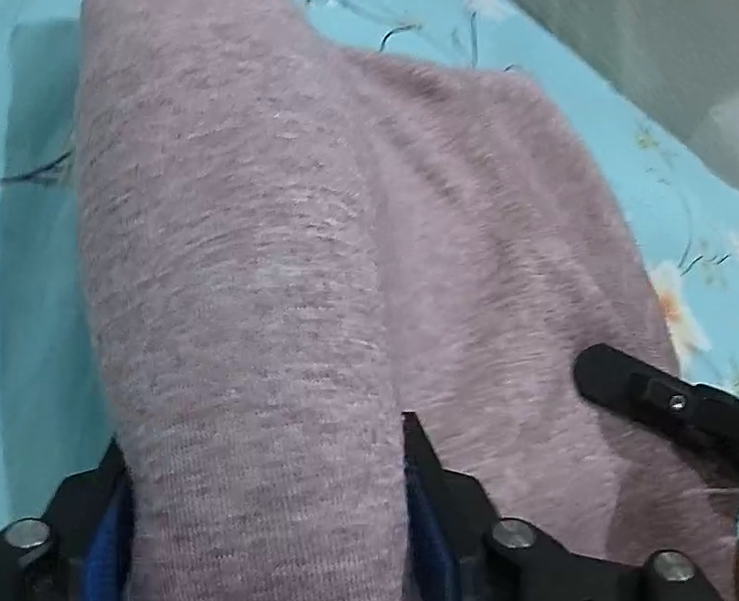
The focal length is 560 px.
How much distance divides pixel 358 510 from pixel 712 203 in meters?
0.615

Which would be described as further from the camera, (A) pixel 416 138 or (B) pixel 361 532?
(A) pixel 416 138

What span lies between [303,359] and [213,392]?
16mm

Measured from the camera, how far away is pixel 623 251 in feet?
0.721

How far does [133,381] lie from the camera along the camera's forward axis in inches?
3.73

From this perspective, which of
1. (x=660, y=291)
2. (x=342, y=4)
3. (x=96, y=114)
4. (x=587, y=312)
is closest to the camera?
(x=96, y=114)

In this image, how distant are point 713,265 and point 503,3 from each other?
0.293m

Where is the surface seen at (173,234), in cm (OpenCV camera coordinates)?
(-3.6, -1.2, 10.0)

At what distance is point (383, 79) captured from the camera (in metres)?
0.227

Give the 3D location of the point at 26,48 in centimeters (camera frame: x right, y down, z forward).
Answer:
(-12.2, -9.3, 16.4)

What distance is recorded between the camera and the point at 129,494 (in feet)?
0.294

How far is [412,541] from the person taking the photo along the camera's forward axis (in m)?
0.096

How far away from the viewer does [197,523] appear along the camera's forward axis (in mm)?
85

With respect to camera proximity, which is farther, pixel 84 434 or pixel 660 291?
pixel 660 291

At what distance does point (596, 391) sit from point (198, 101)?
0.152m

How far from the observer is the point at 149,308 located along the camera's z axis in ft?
0.316

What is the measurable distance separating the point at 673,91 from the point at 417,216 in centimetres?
53.7

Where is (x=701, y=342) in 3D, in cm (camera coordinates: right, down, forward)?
(25.5, 3.3, 37.9)

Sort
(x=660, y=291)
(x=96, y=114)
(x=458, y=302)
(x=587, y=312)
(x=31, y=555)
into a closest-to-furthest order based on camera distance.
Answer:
(x=31, y=555)
(x=96, y=114)
(x=458, y=302)
(x=587, y=312)
(x=660, y=291)

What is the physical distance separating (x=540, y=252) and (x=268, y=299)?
0.443 feet

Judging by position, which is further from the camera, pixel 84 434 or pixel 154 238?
pixel 84 434

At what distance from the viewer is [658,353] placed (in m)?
0.202

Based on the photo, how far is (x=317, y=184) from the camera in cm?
11.1
